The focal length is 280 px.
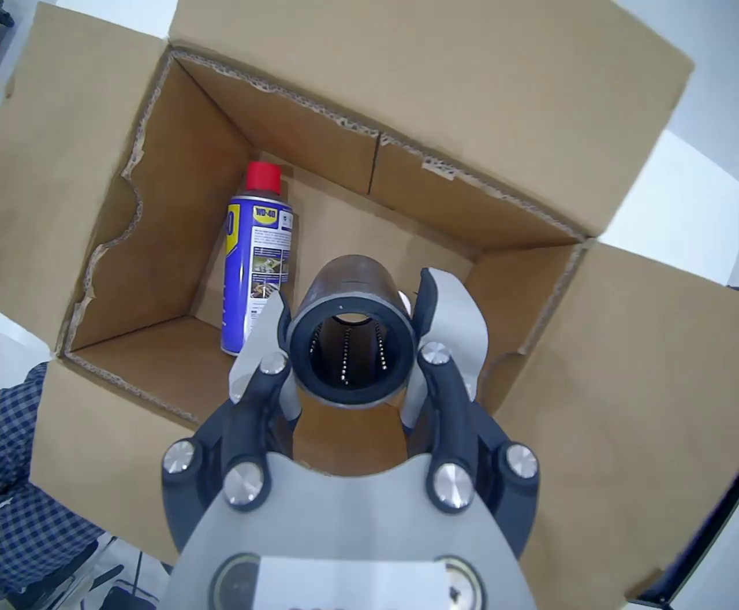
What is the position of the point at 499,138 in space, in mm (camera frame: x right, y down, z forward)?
(85, -95, 163)

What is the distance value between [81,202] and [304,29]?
0.185 metres

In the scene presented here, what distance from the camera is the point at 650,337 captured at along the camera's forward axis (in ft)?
0.494

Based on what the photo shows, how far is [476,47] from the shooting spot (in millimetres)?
151

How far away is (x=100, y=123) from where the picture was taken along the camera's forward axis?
17.0 centimetres

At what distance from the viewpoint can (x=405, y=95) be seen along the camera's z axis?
16.1 centimetres

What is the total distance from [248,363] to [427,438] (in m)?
0.061

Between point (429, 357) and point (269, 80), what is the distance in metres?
0.192

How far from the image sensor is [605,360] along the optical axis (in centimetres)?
16.2

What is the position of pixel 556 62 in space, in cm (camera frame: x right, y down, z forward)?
(11.6, -13.7, 14.9)

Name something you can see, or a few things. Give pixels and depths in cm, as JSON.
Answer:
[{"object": "cardboard box", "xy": [300, 133], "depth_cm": 22.4}, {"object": "dark metal cylinder", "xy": [349, 278], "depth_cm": 11.8}, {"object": "blue spray can", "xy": [257, 271], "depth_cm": 26.5}]

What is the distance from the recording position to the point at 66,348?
189 mm

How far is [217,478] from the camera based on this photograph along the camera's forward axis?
68mm

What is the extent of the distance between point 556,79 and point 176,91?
249 mm

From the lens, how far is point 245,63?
0.163 meters

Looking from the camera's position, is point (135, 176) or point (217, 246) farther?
point (217, 246)

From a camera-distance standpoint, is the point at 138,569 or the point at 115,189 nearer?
the point at 115,189

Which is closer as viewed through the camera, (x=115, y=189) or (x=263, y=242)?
(x=115, y=189)
